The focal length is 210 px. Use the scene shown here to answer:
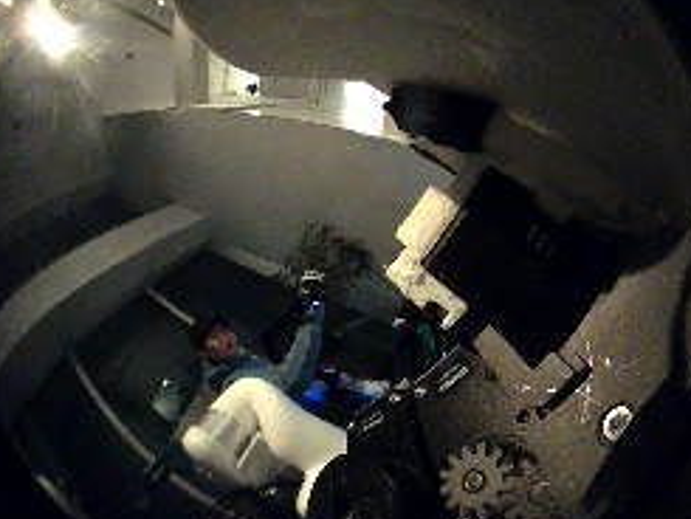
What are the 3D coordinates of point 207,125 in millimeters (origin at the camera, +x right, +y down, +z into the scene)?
(-1361, -1275, 1587)

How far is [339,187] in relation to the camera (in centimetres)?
172.7

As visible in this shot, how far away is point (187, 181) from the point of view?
209.1cm

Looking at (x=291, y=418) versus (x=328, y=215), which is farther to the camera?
(x=328, y=215)

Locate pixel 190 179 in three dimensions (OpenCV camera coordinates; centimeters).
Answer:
(-184.7, -91.2, 205.1)

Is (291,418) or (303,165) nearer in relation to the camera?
(291,418)

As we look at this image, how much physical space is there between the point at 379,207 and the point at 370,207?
0.239ft

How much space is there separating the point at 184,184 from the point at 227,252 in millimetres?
1038

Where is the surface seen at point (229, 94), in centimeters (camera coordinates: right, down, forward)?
(-169.7, -234.9, 227.5)

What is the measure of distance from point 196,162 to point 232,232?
942 millimetres

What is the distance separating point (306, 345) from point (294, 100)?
277.9 cm

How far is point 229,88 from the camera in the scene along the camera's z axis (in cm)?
222.0

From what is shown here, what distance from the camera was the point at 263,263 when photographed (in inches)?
102.02

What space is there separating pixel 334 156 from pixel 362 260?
1058 millimetres

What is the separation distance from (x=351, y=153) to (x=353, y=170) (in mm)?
138

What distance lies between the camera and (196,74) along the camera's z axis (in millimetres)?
1229

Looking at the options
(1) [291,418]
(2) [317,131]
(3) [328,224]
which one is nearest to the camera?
(1) [291,418]

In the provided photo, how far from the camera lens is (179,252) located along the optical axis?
217.4 cm

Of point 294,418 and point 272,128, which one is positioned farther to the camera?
point 272,128

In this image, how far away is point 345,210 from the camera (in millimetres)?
1854

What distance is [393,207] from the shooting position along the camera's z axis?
67.76 inches

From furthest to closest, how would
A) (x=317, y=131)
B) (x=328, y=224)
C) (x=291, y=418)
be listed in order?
1. (x=328, y=224)
2. (x=317, y=131)
3. (x=291, y=418)

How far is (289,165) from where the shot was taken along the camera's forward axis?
5.572ft
